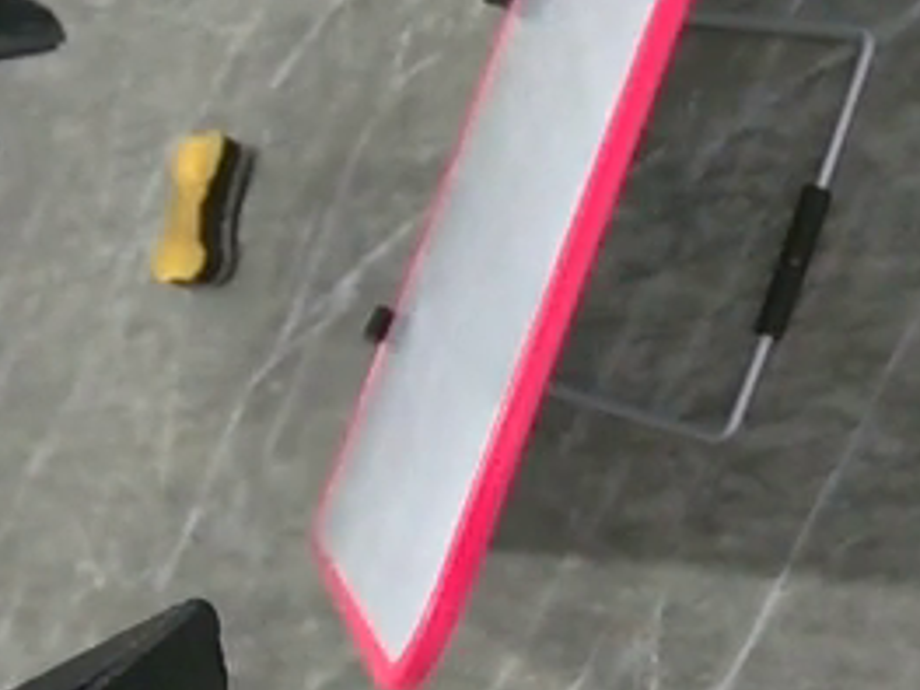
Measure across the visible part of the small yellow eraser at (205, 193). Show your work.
Physical span: about 7.6 cm
Endpoints: (189, 285), (217, 130)
Span in pixels = sqrt((217 - 189)^2 + (285 - 130)^2) = 158 px
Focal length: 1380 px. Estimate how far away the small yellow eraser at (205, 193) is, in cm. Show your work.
Distance from the camera = focal length * physical span / span in pixels = 1380 * 7.6 / 158 = 66.4 cm
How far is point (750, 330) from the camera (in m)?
0.478
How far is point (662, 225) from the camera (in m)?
0.509
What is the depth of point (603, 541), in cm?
49.5
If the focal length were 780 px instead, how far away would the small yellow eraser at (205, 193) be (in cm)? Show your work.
Distance from the camera = focal length * physical span / span in pixels = 780 * 7.6 / 158 = 37.5 cm
